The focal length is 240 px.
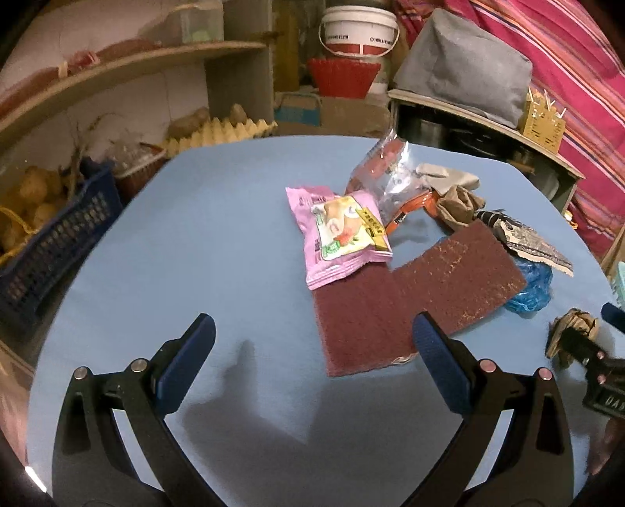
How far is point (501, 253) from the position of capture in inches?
5.02

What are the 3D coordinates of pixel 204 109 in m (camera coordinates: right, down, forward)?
(-0.364, -0.473, 0.658)

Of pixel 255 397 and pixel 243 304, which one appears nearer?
pixel 255 397

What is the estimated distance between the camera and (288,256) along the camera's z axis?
7.63 inches

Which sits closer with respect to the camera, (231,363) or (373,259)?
(231,363)

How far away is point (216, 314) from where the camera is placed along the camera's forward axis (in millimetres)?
154

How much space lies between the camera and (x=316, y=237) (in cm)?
17.5

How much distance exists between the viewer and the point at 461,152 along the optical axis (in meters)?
0.682

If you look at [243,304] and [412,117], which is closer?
[243,304]

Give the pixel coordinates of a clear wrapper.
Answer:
(383,171)

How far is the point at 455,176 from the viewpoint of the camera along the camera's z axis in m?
0.239

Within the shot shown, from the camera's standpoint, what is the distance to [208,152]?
36.6 centimetres

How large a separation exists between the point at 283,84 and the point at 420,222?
2.451ft

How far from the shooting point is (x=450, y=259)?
145 millimetres

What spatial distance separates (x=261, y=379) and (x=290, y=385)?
0.018 metres

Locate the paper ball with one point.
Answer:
[575,319]

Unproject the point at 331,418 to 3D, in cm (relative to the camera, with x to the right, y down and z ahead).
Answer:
(1.0, 9.2, 10.6)

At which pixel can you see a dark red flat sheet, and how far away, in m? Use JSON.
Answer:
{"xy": [413, 296], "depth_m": 0.146}

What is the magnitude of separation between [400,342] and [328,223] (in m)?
0.097

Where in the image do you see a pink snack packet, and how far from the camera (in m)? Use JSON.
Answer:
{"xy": [340, 233], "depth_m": 0.164}

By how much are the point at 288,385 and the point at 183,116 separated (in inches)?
32.33

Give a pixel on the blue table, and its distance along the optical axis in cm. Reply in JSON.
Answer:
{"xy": [203, 242], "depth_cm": 20.6}

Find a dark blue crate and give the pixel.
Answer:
[47, 249]
